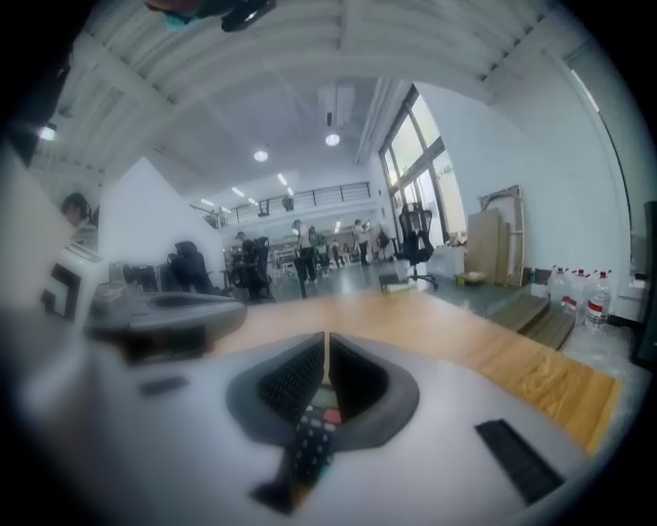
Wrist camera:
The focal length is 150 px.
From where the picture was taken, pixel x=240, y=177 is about 5.50 metres away.
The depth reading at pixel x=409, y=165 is 3.64 metres.
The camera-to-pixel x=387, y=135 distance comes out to 4.29 metres.
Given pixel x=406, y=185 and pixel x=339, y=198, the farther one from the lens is pixel x=339, y=198.
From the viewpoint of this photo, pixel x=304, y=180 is 5.99 metres away.
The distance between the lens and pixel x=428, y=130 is 2.51 metres.
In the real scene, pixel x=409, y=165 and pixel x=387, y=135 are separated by 1.81 metres, point to point.
